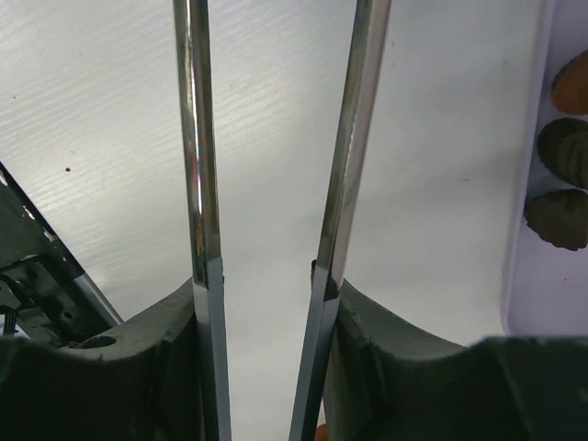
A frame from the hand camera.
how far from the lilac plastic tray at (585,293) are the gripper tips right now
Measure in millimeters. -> The gap from the gripper tips to the lilac plastic tray at (585,293) is around 188mm.
